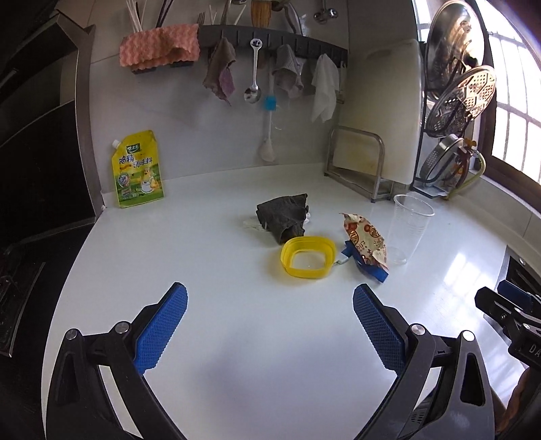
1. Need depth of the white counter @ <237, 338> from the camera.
183mm
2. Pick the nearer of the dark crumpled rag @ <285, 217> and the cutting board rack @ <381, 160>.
the dark crumpled rag
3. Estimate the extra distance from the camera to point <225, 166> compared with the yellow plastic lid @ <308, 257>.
233mm
